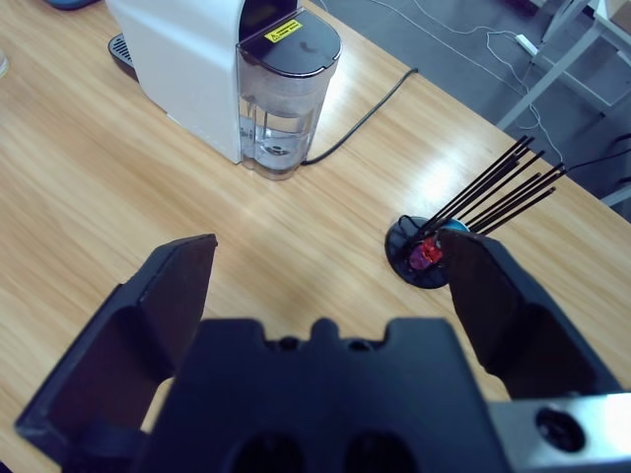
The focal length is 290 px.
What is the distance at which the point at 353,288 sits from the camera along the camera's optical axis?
1.240ft

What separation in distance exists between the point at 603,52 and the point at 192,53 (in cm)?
391.1

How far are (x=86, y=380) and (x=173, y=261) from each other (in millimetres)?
39

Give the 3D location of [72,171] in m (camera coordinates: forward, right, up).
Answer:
(0.352, -0.306, 0.096)

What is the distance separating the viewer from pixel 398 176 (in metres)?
0.471

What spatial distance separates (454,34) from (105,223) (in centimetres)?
268.3

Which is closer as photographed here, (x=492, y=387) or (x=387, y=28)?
(x=492, y=387)

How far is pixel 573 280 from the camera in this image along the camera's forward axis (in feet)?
1.542

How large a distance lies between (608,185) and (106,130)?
2.653 metres

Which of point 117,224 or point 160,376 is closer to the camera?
point 160,376

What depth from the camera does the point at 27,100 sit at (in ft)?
1.227

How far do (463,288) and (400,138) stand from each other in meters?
0.458

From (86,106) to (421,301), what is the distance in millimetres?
525

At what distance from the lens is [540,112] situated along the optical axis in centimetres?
202.4

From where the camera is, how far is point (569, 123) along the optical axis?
6.754 feet

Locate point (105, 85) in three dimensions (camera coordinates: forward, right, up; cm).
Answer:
(41.0, -31.2, 23.6)

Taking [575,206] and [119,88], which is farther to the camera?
[575,206]

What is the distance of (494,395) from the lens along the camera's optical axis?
368mm

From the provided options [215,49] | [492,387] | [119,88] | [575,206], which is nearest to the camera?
[215,49]

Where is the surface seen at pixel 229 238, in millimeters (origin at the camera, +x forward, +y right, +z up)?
(365, -118, 14)

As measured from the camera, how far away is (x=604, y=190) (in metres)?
1.856

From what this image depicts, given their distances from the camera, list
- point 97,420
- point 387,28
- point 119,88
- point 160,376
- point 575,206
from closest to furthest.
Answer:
point 97,420
point 160,376
point 119,88
point 575,206
point 387,28

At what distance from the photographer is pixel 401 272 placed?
0.395 metres
